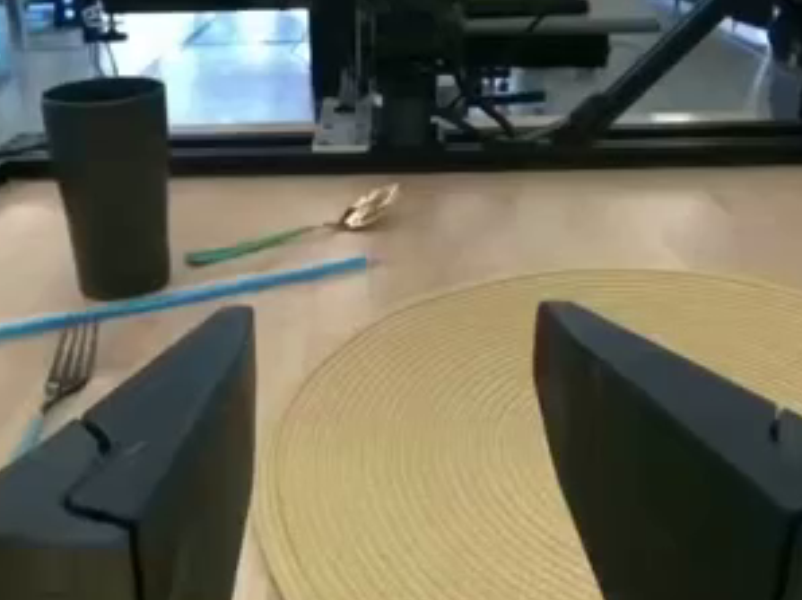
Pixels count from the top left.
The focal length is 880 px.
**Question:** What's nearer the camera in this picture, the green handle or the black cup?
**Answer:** black cup

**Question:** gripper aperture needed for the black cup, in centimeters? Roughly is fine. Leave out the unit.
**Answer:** 6

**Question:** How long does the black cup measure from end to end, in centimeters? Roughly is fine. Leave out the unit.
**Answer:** 14

